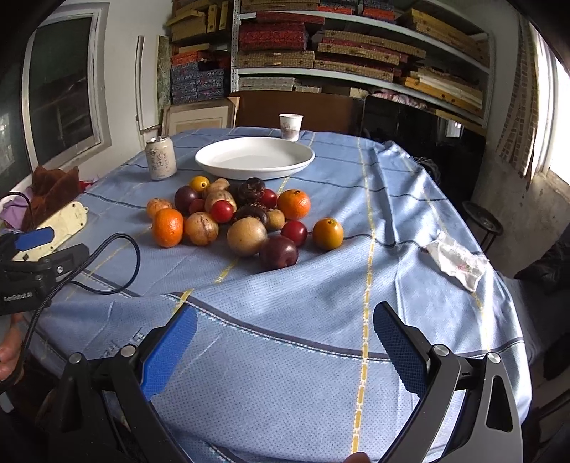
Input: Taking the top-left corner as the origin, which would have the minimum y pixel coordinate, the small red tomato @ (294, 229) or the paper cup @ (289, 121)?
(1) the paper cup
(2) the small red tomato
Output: 1
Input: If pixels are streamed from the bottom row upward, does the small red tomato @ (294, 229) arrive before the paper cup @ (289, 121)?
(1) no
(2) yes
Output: 2
